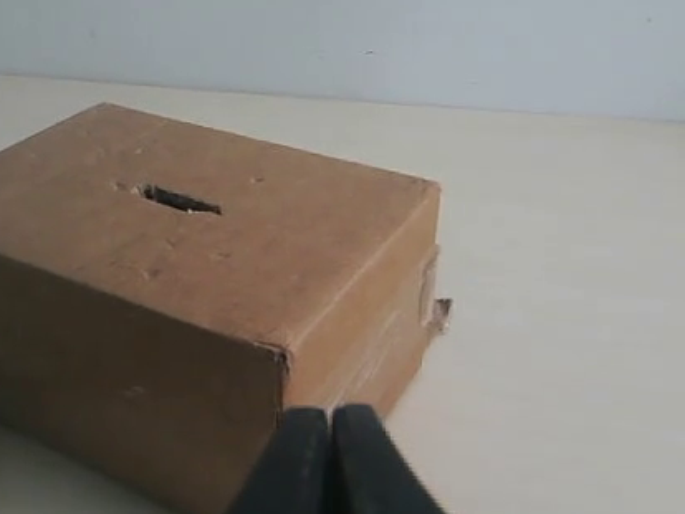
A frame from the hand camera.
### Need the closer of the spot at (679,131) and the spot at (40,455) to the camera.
The spot at (40,455)

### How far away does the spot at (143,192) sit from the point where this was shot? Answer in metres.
0.348 meters

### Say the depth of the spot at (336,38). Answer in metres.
0.683 meters

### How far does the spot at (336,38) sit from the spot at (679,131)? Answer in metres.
0.283 meters

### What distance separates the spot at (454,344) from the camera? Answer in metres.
0.426 meters

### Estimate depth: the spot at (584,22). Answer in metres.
0.635 meters

